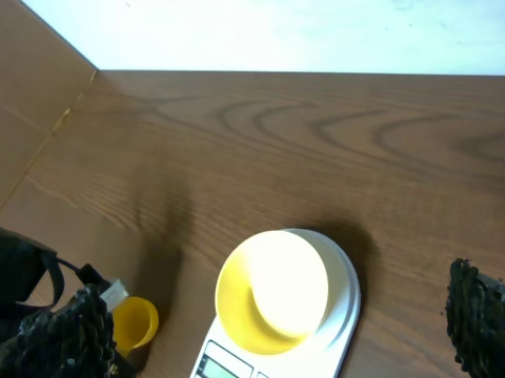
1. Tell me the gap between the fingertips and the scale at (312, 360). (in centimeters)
About 28.4 centimeters.
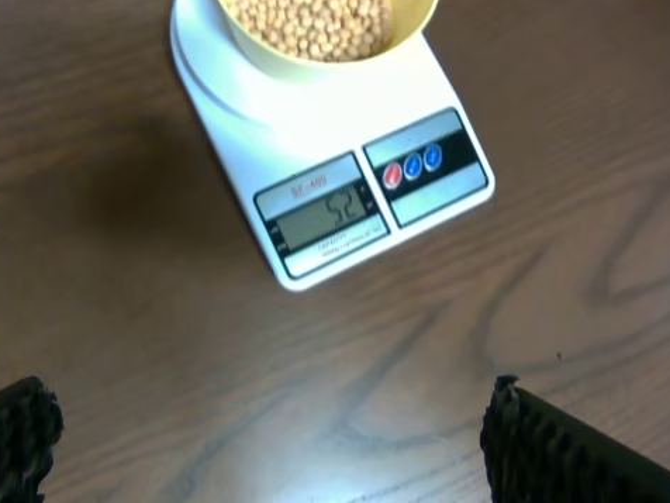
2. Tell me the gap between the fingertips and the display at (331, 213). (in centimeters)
About 18.7 centimeters.
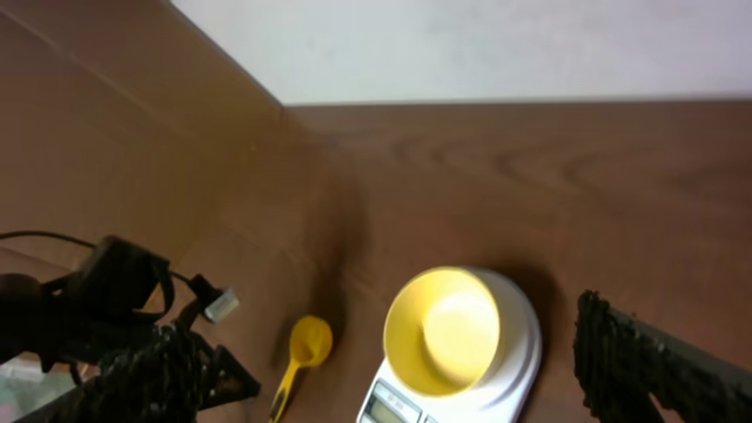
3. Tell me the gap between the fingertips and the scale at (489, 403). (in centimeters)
About 30.7 centimeters.
